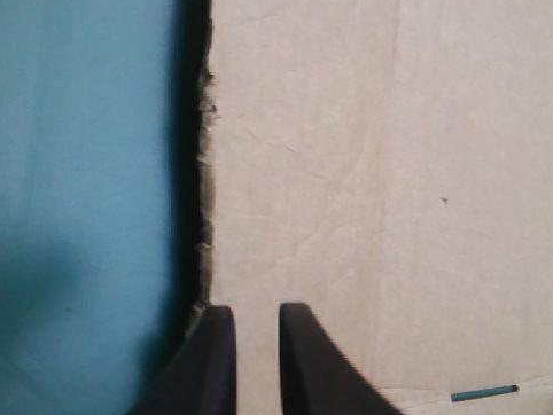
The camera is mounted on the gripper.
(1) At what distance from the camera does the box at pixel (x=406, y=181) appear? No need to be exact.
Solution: Approx. 26 centimeters
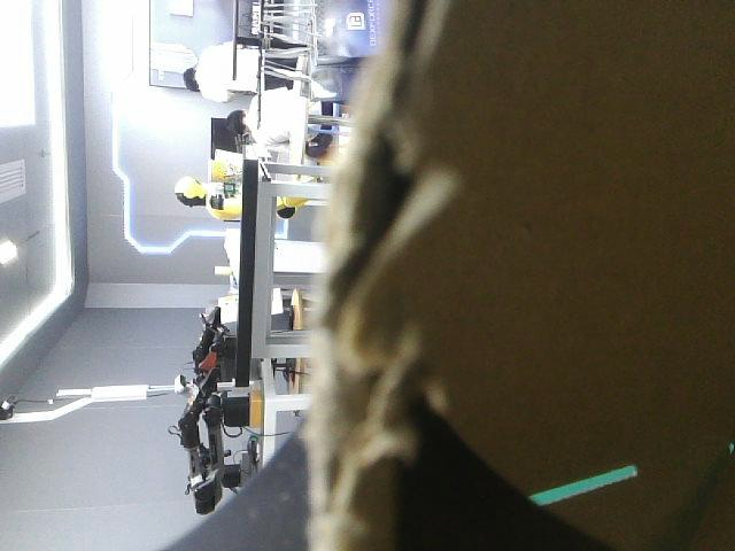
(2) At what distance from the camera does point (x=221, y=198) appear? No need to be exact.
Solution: Approx. 465 centimeters
